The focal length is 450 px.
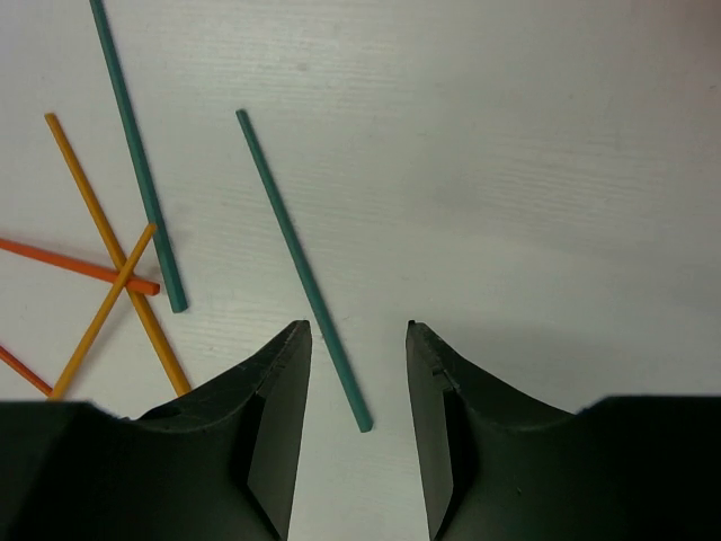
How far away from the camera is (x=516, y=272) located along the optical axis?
220 mm

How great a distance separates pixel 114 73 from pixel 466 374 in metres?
0.245

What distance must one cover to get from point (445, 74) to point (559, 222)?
0.088 meters

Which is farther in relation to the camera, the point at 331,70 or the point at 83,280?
the point at 83,280

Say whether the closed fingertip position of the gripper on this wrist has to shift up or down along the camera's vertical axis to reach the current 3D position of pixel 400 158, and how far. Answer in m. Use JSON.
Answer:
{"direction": "up", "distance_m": 0.075}

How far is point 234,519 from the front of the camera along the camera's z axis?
2.70 inches

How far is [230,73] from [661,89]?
20.2 cm

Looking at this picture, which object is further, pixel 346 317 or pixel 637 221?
pixel 346 317

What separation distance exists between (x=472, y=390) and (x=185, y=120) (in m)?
0.216

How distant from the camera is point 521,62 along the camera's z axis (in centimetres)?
19.9

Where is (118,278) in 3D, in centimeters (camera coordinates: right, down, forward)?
(-13.6, 0.6, 25.2)

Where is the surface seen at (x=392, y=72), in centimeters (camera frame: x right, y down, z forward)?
(1.7, -9.3, 21.1)

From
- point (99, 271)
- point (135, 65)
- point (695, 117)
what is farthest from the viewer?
point (99, 271)

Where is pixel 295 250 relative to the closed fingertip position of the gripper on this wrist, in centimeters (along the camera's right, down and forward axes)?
(-3.3, -3.0, 8.9)

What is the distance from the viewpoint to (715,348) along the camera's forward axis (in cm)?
20.9

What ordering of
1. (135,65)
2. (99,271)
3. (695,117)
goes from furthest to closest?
1. (99,271)
2. (135,65)
3. (695,117)

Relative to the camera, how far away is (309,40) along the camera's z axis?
215 mm

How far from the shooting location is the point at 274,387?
0.292 feet

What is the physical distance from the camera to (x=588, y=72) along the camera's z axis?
19.5 cm

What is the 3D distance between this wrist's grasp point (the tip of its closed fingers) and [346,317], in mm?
94

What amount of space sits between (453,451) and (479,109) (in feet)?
0.577

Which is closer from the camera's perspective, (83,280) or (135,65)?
(135,65)

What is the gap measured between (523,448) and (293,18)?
0.738ft

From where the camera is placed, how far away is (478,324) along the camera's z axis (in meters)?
0.229

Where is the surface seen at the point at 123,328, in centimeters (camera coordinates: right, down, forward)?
(-14.5, 3.7, 27.4)

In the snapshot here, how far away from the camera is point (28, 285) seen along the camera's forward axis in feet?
0.924

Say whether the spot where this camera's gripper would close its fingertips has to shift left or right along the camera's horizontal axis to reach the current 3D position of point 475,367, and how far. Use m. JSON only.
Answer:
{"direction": "right", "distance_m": 0.027}
